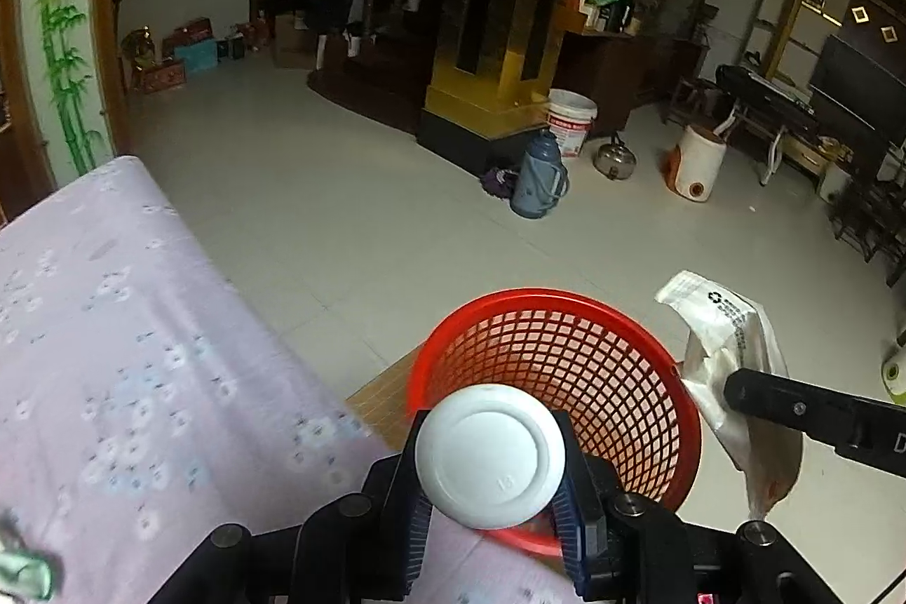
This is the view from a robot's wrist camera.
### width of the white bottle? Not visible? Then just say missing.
2.8 centimetres

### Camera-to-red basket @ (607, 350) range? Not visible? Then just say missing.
36.0 centimetres

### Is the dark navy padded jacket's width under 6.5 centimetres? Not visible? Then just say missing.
missing

